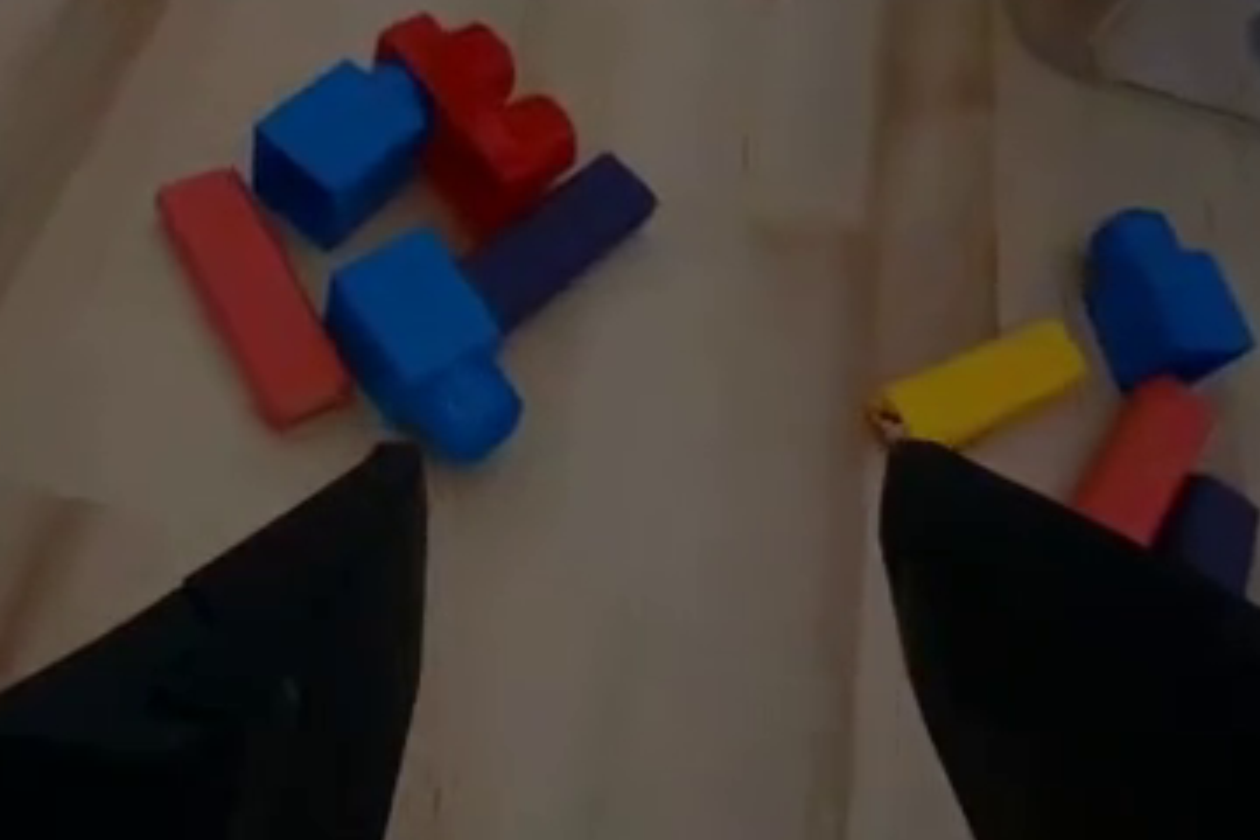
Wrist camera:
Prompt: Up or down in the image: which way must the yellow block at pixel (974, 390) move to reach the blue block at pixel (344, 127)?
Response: up

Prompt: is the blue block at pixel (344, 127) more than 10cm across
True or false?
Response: false

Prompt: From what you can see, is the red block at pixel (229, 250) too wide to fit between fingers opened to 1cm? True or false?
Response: true

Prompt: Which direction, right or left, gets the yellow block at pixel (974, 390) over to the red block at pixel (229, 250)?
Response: left

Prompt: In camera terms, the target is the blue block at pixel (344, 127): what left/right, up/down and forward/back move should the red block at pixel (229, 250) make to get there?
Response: 3.0cm right, 3.5cm up and 0.8cm forward

